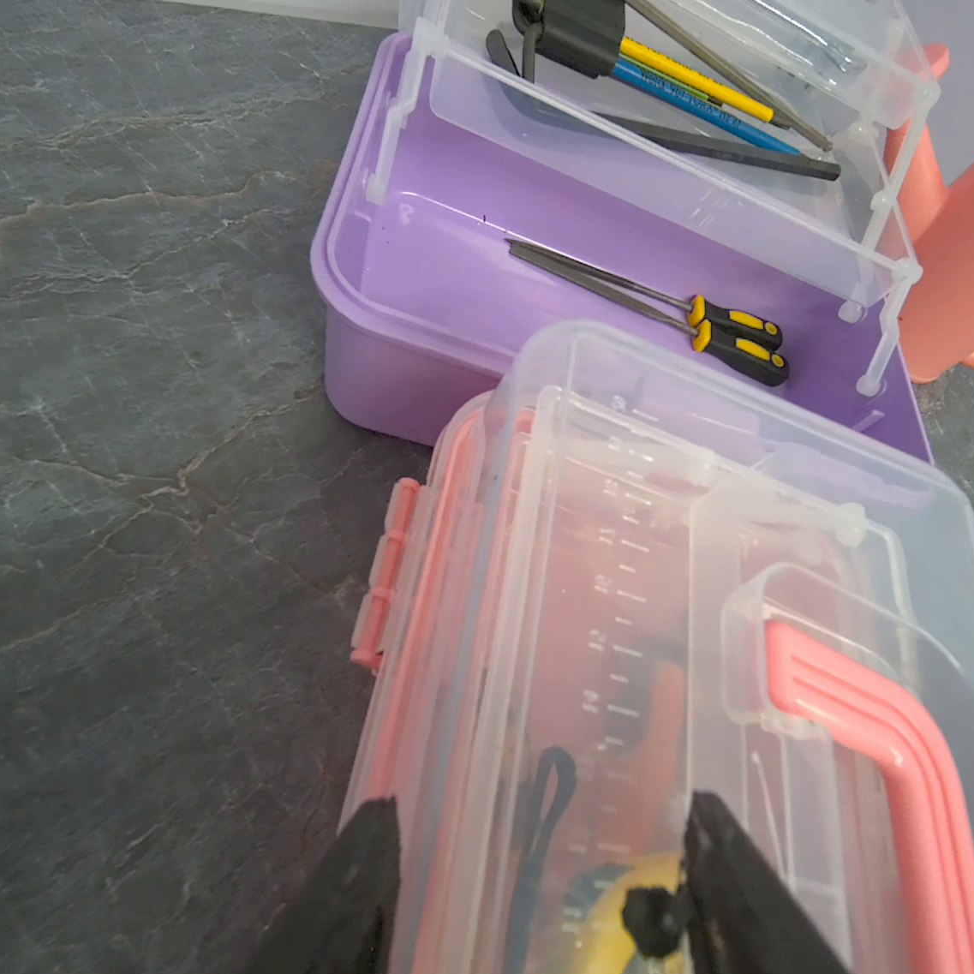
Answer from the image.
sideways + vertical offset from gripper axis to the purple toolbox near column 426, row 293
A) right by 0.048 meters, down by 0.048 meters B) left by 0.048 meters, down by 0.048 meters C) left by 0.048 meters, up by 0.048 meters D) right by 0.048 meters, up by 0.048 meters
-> C)
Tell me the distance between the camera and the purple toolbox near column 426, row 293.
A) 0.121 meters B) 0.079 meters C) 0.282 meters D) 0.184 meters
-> C)
